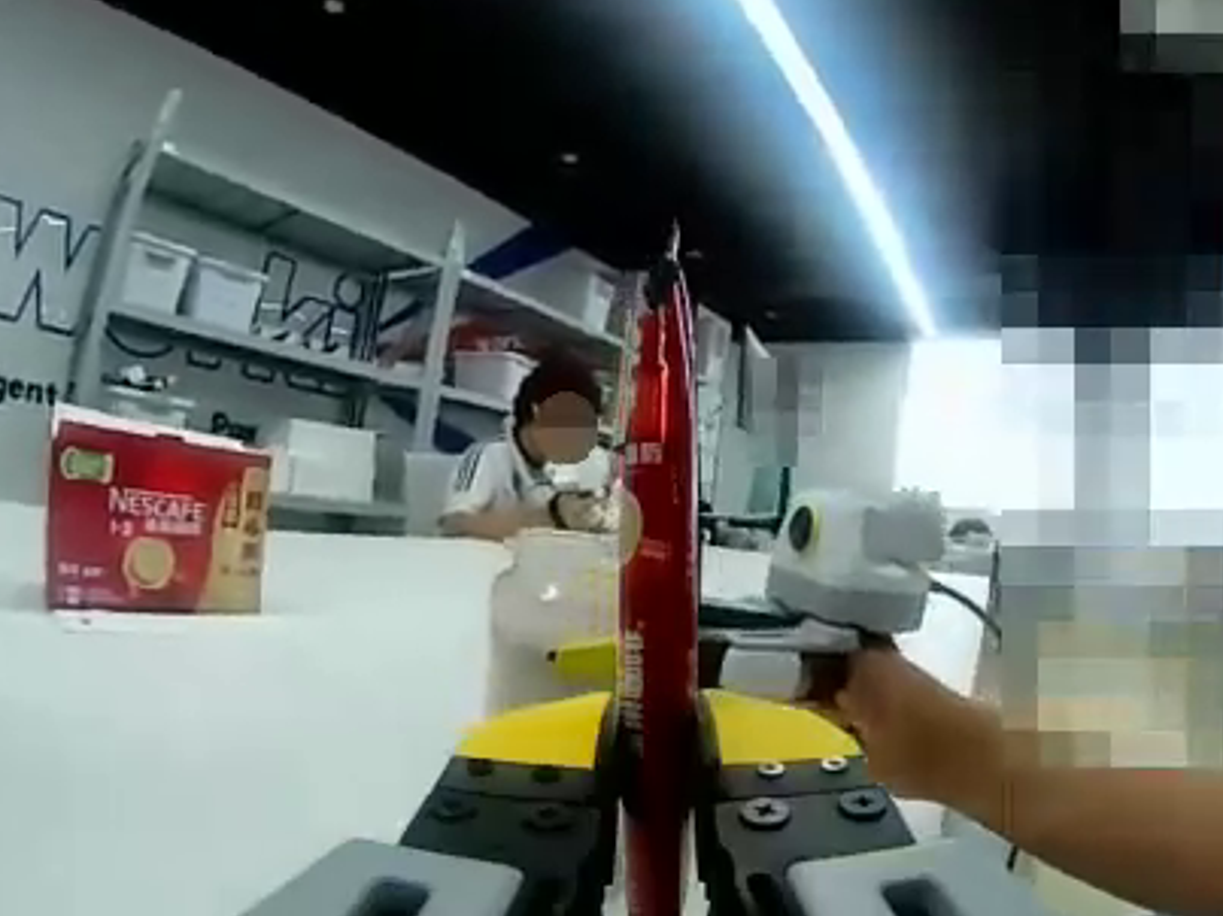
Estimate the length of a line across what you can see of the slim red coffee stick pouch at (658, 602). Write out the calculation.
Real size ≈ 1.2 cm
Endpoints: (620, 602), (696, 602)
Apparent size = 696 − 620 = 76 px
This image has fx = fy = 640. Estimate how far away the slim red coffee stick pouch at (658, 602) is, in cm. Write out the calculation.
Depth = focal length × real size / apparent size = 640 × 1.2 / 76 = 10.1 cm
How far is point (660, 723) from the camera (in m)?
0.094
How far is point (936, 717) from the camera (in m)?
0.262
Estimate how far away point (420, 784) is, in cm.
30.6
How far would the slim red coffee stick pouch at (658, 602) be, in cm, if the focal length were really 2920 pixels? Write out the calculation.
Depth = focal length × real size / apparent size = 2920 × 1.2 / 76 = 46.1 cm
